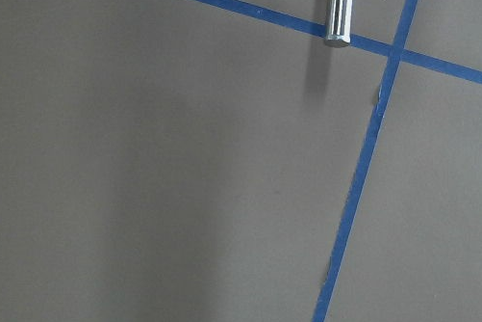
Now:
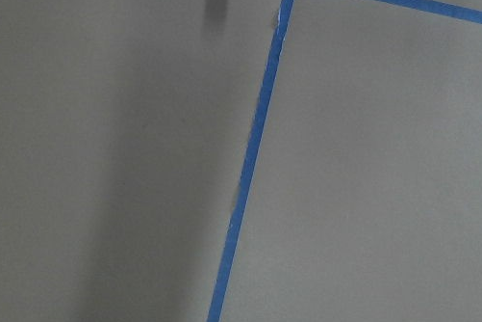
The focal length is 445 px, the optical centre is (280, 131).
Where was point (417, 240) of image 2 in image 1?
out of view
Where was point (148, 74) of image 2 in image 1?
[244, 145]
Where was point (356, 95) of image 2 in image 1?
[451, 176]
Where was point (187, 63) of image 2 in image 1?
[284, 135]
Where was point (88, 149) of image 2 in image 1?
[178, 218]
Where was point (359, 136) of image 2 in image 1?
[451, 217]
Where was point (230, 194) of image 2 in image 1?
[320, 269]
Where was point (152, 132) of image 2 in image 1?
[245, 204]
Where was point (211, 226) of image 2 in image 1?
[299, 300]
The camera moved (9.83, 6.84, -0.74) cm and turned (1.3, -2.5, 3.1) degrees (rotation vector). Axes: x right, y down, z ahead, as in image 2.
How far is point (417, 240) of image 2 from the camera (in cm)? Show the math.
Same point in image 1: out of view, so can't triangulate
Depth ≈ 37.5 cm
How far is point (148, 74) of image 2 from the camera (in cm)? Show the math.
Same point in image 1: (244, 145)
Lens distortion: small
With the camera's turn undone = (244, 145) rotated by (-1.3, 2.5, -3.1) degrees = (265, 156)
Disparity in x = 265 - 148 = 117 px
Pixels from centre = 265 - 280 = -15 px
Depth = (focal length × move right - pixels from centre × move ahead) / disparity = (445 × 9.83 - (-15) × (-0.74)) / 117 = (4374.35 - 11.1) / 117 = 4363.25 / 117 = 37.3 cm
